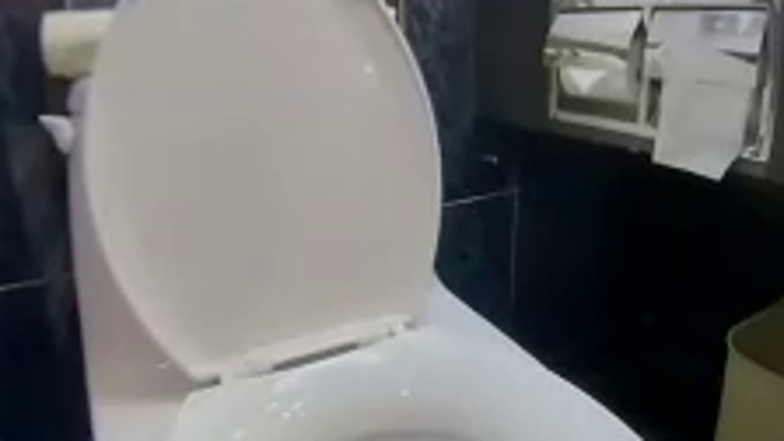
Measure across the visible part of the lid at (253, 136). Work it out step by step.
True span ≈ 34.7 cm
Opposite edges: (85, 185), (421, 89)
Apparent span = √((421 - 85)² + (185 - 89)²) = 349 px
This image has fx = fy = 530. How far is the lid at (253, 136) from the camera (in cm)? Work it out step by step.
Depth = focal length · true span / apparent span = 530 · 34.7 / 349 = 52.7 cm
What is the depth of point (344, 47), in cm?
53.9
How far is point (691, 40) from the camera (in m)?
0.509
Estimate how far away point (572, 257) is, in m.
1.092
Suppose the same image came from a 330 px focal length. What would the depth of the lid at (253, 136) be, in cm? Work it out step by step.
Depth = focal length · true span / apparent span = 330 · 34.7 / 349 = 32.8 cm
